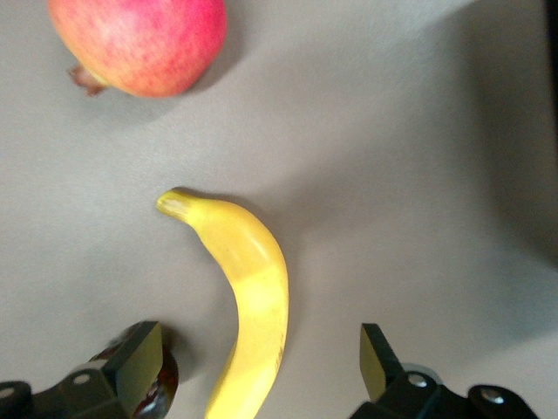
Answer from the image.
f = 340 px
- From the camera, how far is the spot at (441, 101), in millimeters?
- 217 mm
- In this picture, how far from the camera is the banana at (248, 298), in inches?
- 8.4 in
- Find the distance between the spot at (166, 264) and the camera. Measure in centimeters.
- 24.1 cm
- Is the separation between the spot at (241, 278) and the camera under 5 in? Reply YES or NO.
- NO
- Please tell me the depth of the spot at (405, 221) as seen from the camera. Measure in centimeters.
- 23.8 cm
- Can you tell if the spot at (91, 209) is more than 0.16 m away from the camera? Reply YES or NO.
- YES
